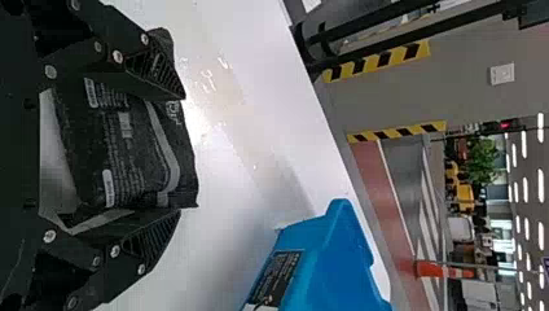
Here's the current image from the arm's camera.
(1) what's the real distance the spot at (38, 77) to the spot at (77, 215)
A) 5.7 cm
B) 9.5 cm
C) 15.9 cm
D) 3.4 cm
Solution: B
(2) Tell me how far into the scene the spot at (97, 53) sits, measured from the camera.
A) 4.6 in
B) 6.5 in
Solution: A
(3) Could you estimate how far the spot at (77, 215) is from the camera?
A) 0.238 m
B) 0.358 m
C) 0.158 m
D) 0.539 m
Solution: C
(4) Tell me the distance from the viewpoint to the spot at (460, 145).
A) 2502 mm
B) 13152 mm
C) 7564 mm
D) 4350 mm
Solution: C
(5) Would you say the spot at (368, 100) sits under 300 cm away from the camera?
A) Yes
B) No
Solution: A
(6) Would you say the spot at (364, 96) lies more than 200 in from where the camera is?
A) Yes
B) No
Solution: B
